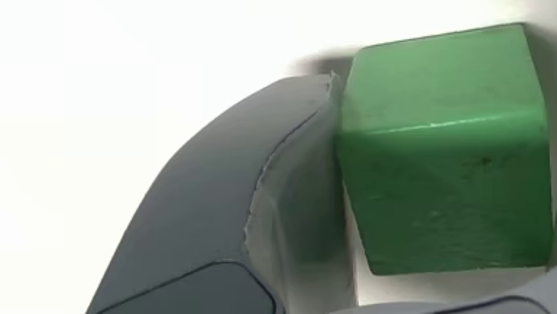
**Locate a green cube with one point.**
(447, 148)

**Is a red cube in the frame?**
no

